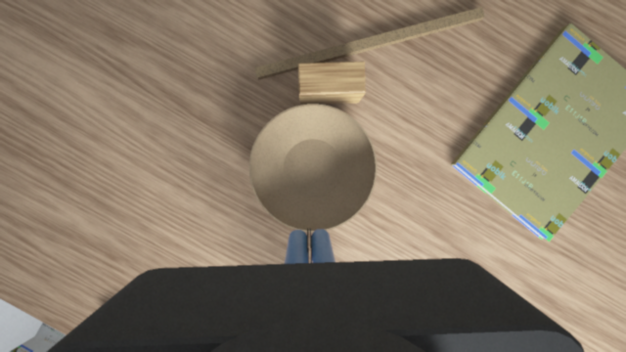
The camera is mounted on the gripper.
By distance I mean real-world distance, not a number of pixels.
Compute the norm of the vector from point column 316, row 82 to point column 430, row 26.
16 cm

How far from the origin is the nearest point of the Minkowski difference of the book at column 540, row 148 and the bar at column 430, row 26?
8 cm

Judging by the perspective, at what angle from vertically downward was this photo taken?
1 degree

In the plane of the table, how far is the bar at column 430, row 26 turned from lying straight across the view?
15 degrees

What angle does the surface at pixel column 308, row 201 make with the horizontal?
27 degrees

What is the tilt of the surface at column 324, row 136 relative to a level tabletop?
27 degrees

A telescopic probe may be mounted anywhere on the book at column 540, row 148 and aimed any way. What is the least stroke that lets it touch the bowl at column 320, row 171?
11 cm

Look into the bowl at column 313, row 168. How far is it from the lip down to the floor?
4 cm

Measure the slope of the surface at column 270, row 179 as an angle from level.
37 degrees

